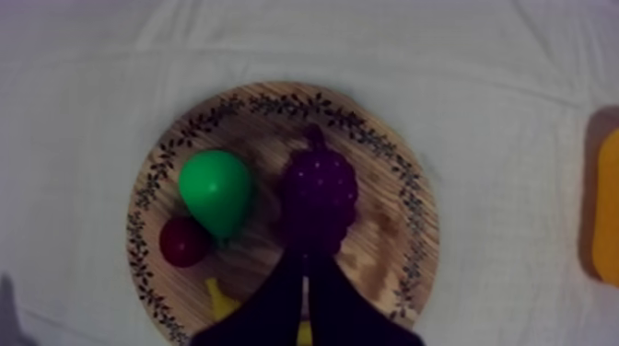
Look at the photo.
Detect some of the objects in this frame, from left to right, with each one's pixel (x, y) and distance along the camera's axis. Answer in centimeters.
red toy ball: [183, 242]; 28.9 cm
green toy pear: [216, 186]; 28.1 cm
yellow toy banana: [223, 305]; 30.7 cm
purple toy grapes: [319, 192]; 28.3 cm
round wooden plate: [390, 255]; 32.5 cm
orange plastic object: [605, 246]; 29.9 cm

